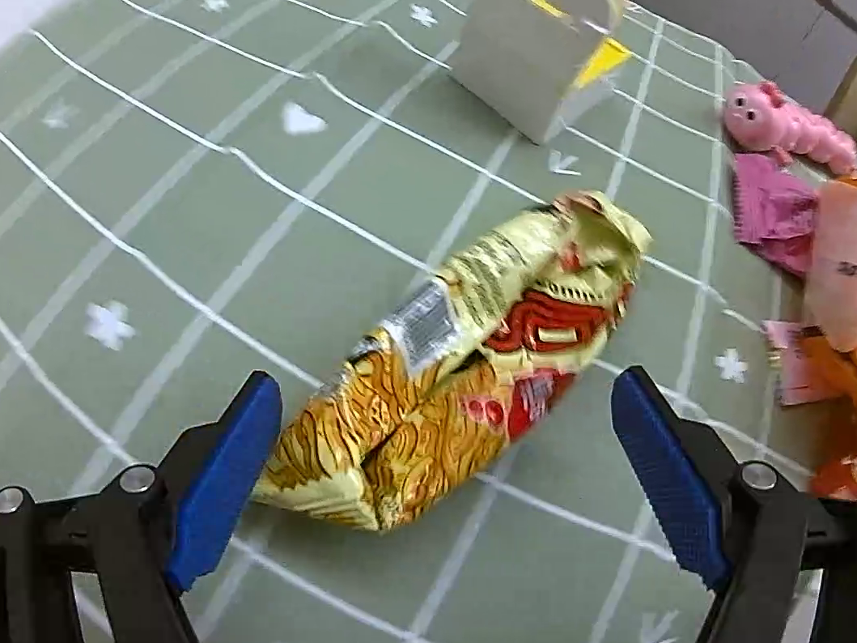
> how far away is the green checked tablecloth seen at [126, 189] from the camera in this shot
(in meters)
0.15 meters
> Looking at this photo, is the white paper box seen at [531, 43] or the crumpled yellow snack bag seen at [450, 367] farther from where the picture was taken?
The white paper box
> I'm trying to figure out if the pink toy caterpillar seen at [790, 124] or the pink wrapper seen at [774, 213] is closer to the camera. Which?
The pink wrapper
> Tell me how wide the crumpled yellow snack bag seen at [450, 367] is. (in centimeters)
4 centimeters
